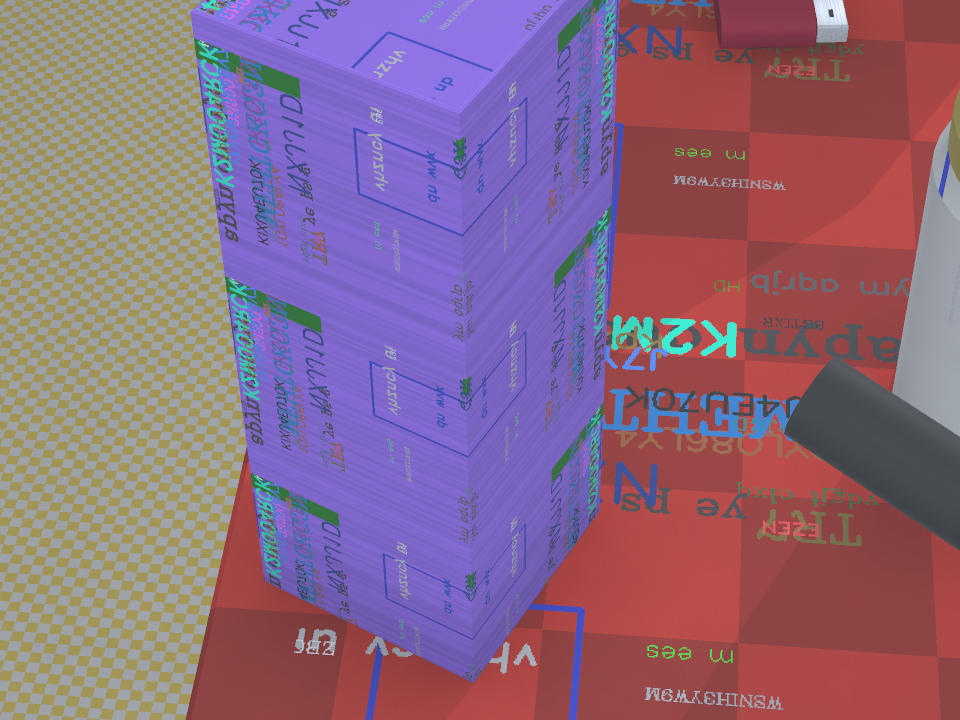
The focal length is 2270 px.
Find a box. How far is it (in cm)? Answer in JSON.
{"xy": [416, 296], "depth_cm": 53.3}
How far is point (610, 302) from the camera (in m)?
0.738
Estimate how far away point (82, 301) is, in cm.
184.1
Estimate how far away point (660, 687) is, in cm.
63.2
